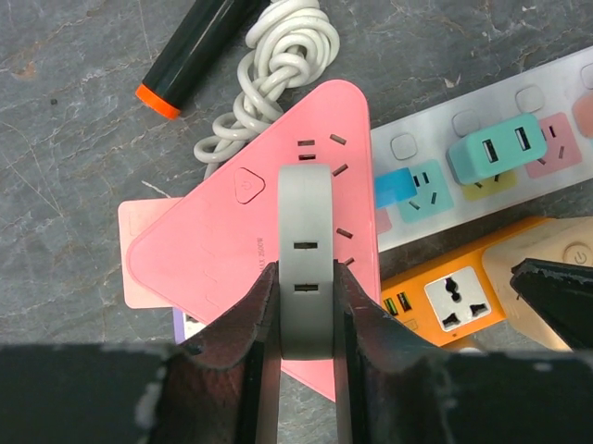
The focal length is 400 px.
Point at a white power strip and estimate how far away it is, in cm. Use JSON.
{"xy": [412, 141], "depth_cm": 25.9}
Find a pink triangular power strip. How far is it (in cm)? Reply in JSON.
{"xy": [199, 254], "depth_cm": 18.3}
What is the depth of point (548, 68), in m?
0.250
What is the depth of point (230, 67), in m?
0.303
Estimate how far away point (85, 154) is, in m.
0.317
